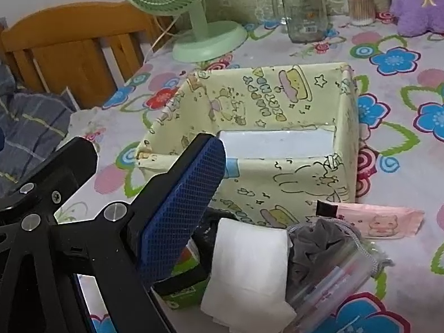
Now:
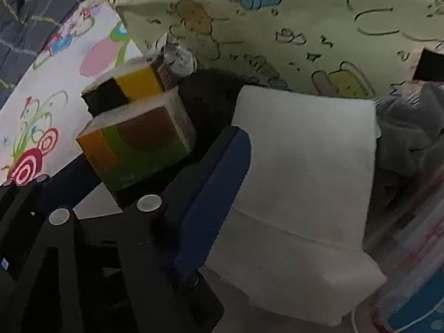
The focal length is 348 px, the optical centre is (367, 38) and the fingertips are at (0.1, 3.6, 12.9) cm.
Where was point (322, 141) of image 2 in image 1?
[261, 249]
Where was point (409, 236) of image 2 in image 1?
[311, 297]
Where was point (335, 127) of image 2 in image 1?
[267, 242]
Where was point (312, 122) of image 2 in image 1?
[256, 240]
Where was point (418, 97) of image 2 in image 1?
[314, 226]
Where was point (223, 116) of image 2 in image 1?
[210, 235]
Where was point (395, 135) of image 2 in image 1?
[300, 246]
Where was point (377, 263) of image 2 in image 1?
[293, 308]
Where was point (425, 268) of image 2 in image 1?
[320, 314]
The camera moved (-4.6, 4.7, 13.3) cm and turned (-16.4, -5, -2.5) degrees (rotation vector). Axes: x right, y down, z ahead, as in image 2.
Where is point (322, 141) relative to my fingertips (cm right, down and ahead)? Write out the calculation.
Same point in image 1: (261, 249)
Lens distortion: too large to triangulate
Estimated depth ≈ 12.0 cm
Right of the camera ≈ -1.6 cm
Down from the camera ≈ 3.7 cm
Offset = (right, down, depth) − fingertips = (-1.6, 3.7, 12.0) − (0.1, 3.6, 12.9) = (-1.7, 0.1, -0.9) cm
Between the fingers? yes
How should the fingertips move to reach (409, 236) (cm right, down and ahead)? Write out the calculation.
Same point in image 1: (311, 297)
Lens distortion: too large to triangulate
Estimated depth ≈ 12.4 cm
Right of the camera ≈ 1.7 cm
Down from the camera ≈ 8.0 cm
Offset = (right, down, depth) − fingertips = (1.7, 8.0, 12.4) − (0.1, 3.6, 12.9) = (1.6, 4.4, -0.5) cm
Between the fingers? no
